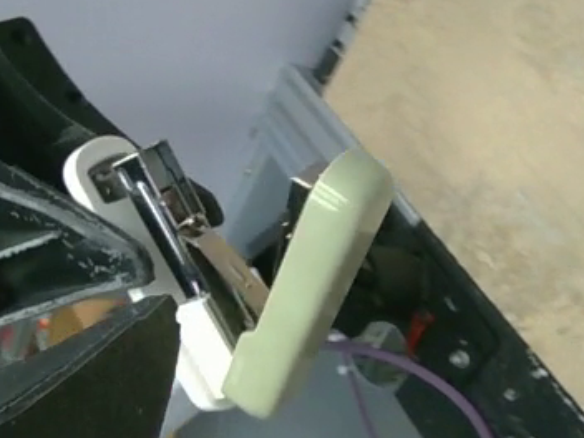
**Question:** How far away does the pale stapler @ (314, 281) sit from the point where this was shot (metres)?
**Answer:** Roughly 0.211 metres.

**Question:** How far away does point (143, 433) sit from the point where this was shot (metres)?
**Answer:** Roughly 0.131 metres from the viewpoint.

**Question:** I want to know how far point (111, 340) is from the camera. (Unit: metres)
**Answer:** Around 0.118 metres.

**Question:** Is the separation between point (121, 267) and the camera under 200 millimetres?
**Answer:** no

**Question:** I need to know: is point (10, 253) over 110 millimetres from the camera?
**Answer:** yes

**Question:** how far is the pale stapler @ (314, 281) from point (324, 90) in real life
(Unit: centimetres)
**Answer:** Best guess: 55.9 centimetres.

